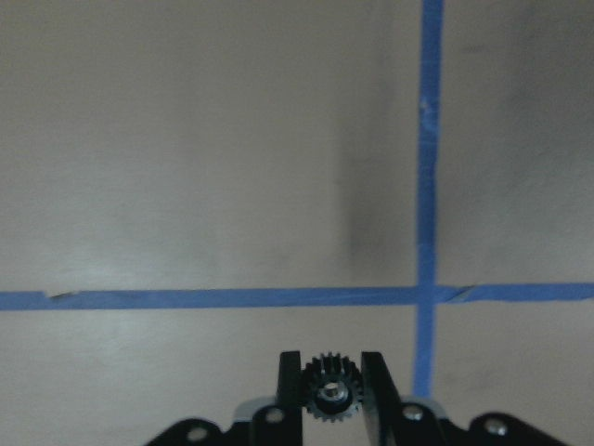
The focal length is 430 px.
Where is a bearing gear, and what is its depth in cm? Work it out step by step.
Pixel: (330, 378)
Edge pixels: (329, 352), (334, 421)
Apparent span = √((334 − 329)² + (421 − 352)²) = 69 px
Real span ≈ 2.3 cm
Depth = focal length × real span / apparent span = 430 × 2.3 / 69 = 14.3 cm
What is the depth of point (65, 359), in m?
0.220
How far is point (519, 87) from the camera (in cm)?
20.2
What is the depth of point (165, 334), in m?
0.219
